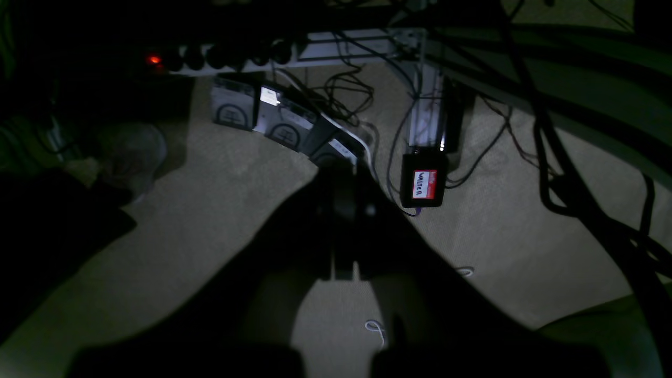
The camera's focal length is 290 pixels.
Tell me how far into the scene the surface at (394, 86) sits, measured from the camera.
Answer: Estimated at 24.9in.
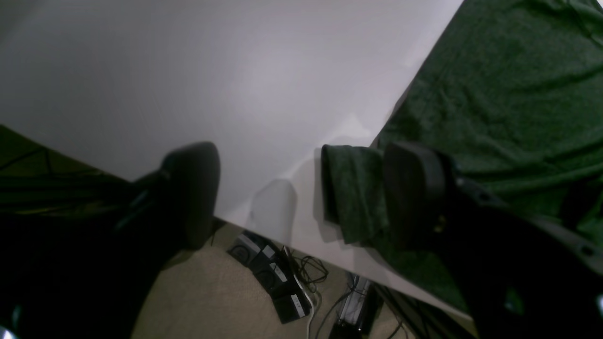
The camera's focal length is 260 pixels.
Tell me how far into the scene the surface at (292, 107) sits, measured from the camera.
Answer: Estimated at 8.3in.
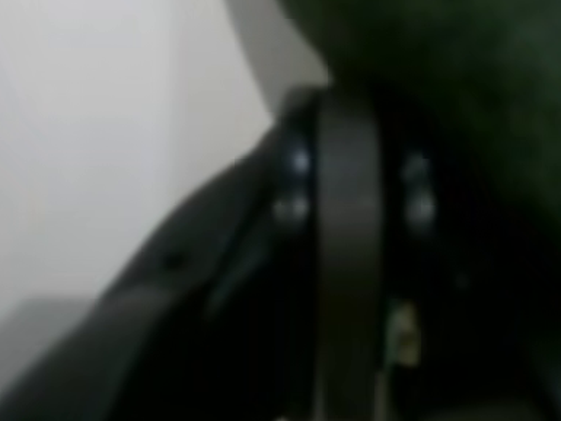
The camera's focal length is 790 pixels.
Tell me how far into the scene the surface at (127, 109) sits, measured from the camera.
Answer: Estimated at 4.8in.
